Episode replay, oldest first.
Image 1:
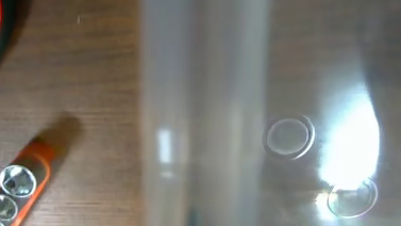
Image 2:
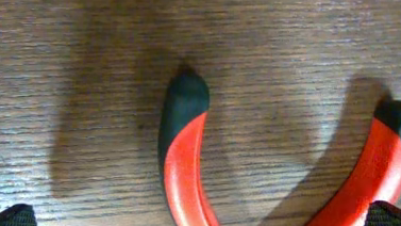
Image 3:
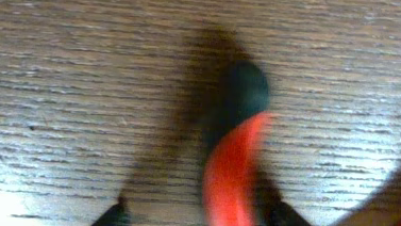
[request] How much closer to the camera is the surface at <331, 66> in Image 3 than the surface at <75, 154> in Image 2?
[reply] 0.9 in
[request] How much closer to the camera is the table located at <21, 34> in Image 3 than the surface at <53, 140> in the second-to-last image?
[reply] 0.9 in
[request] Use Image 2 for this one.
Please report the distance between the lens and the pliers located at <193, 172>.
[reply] 3.7 in
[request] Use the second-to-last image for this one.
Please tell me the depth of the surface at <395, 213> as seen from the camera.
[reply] 3.3 in
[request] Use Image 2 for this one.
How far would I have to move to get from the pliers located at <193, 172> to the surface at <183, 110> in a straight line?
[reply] 0.7 in
